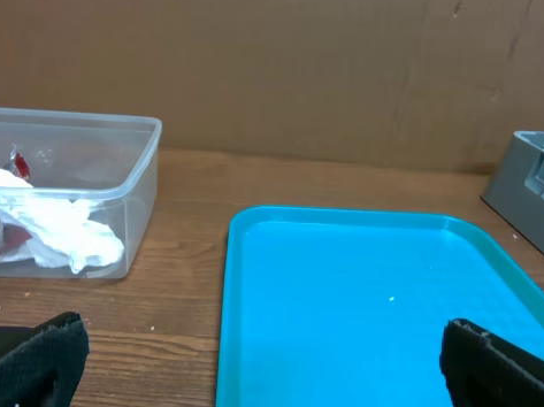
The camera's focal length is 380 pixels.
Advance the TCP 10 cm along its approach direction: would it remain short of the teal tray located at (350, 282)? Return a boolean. true
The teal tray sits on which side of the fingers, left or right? right
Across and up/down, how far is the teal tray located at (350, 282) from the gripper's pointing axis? right by 8.3 cm, down by 15.8 cm
